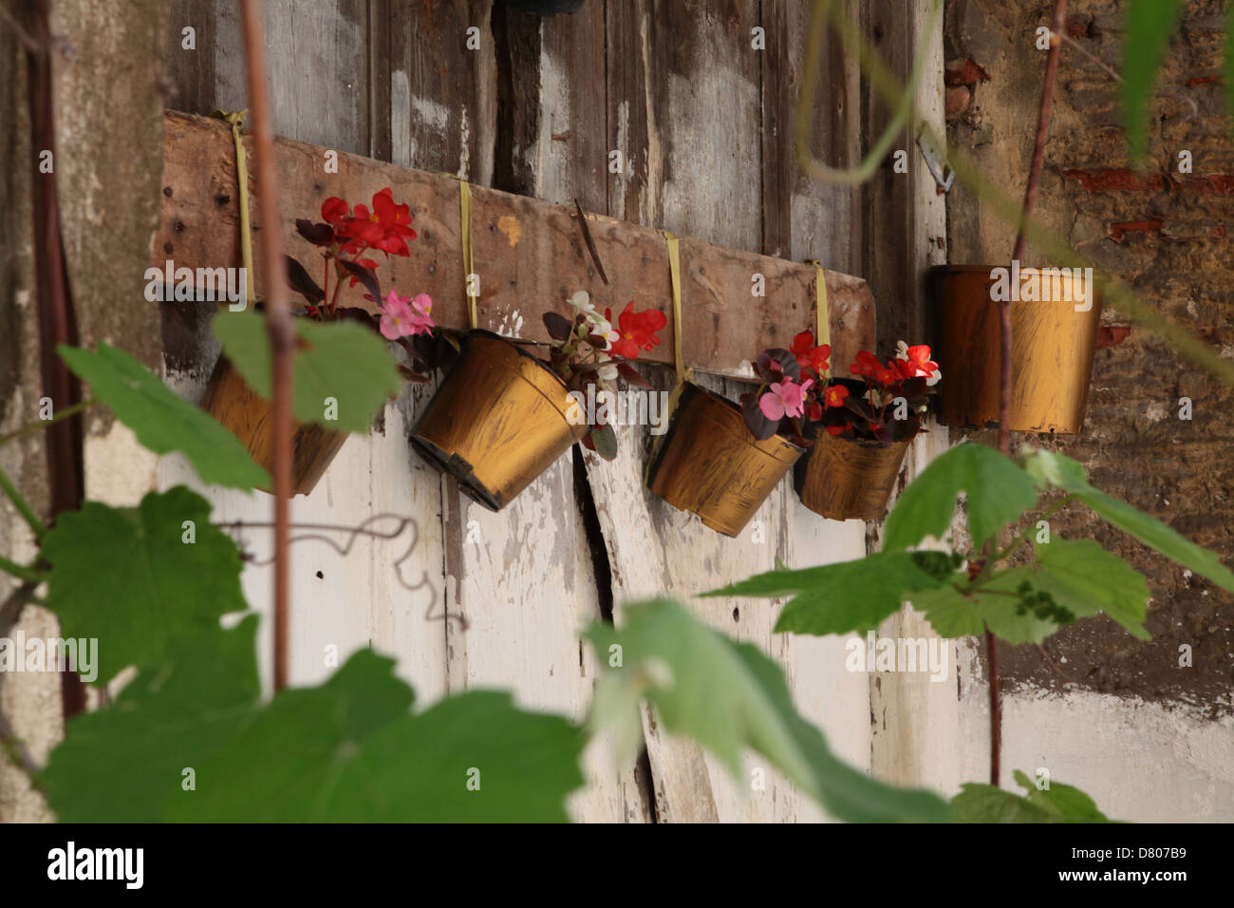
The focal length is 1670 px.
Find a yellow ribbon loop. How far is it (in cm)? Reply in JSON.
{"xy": [242, 179], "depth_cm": 144.5}
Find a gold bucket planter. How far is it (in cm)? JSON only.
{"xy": [496, 420], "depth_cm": 155.9}
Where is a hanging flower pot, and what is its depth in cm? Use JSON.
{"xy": [326, 305], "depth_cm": 145.9}
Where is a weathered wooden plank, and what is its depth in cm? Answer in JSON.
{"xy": [510, 250], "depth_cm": 167.1}
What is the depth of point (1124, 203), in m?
2.268
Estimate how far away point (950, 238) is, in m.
2.294
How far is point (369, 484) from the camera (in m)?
1.609
